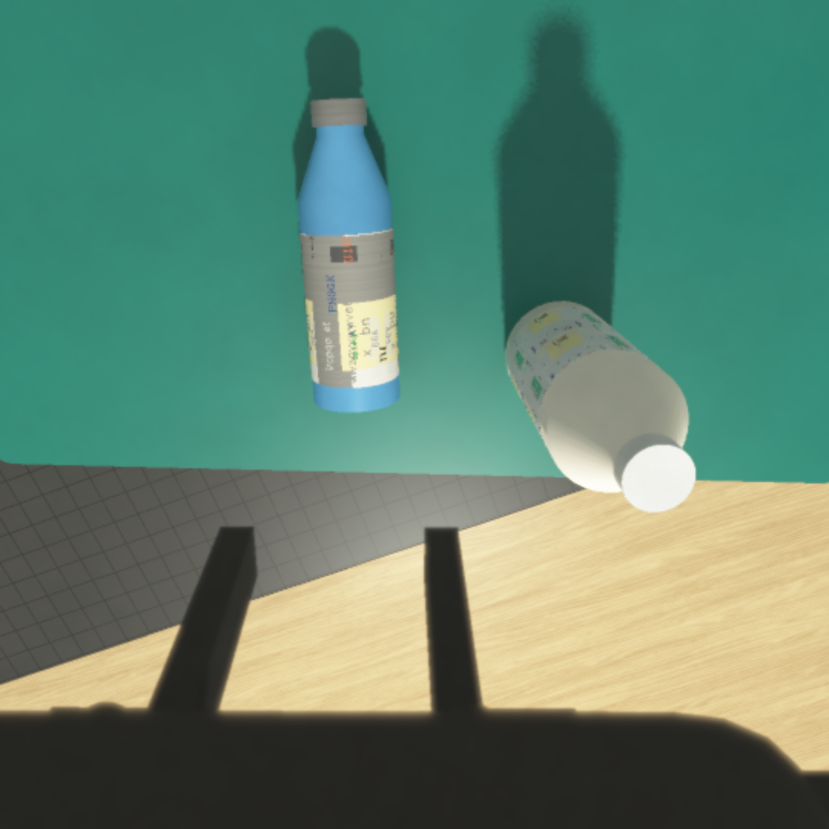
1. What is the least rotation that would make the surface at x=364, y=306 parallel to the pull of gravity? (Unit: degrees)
71 deg.
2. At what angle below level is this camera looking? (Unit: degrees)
70 deg.
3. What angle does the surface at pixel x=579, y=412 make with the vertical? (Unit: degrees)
28 deg.
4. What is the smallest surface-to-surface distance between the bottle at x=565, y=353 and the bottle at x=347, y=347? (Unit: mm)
68 mm.
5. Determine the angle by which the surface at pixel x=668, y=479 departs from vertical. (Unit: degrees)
90 deg.
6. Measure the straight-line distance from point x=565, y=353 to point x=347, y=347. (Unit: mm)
122 mm.
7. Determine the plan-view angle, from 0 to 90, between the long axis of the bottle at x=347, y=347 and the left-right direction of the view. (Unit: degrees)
88 deg.
